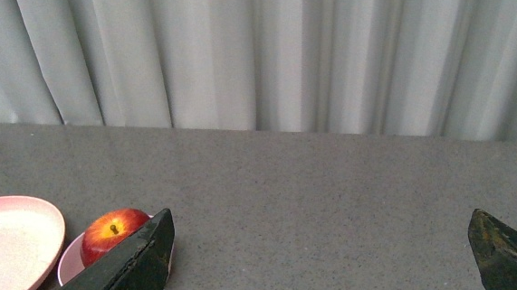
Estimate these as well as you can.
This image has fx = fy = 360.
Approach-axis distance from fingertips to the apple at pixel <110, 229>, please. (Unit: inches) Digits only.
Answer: 7.6
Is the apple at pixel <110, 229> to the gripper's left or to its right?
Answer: left
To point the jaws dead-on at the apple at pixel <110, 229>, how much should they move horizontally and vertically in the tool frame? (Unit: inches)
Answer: left 7.3, then down 7.7
